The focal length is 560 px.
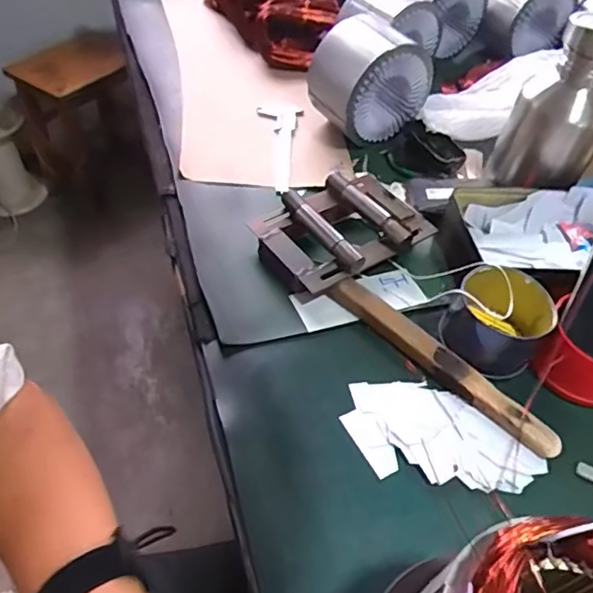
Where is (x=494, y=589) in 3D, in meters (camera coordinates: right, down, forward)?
(0.105, 0.155, 0.296)

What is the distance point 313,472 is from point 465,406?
174mm

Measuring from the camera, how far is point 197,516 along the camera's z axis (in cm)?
120.5

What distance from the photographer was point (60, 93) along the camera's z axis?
58.55 inches

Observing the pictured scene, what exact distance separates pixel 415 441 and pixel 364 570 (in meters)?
0.132

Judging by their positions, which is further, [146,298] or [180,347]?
[146,298]

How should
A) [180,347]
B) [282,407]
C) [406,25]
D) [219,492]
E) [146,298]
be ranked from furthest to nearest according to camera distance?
[146,298] > [180,347] > [219,492] > [406,25] > [282,407]

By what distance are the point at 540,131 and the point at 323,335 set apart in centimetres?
40.3

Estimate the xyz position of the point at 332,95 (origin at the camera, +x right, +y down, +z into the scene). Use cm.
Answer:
(5.6, -30.9, 85.9)

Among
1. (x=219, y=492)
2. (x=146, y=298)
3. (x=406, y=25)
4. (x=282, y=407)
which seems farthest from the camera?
(x=146, y=298)

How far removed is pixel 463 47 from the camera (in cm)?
109.1

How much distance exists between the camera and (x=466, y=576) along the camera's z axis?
0.312 meters

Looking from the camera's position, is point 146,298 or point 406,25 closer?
point 406,25

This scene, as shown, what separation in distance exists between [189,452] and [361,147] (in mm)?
804

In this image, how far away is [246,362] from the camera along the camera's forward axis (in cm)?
57.2

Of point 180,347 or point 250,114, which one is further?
point 180,347

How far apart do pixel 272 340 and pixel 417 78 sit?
469 millimetres

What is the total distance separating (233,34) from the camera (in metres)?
1.026

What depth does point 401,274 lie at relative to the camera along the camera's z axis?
673 mm

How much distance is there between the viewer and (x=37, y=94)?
1595 mm

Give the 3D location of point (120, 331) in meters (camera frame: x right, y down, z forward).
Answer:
(-0.484, 0.096, 1.535)

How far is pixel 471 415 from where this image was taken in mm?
553

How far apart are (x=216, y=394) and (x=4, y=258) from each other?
144.7 cm
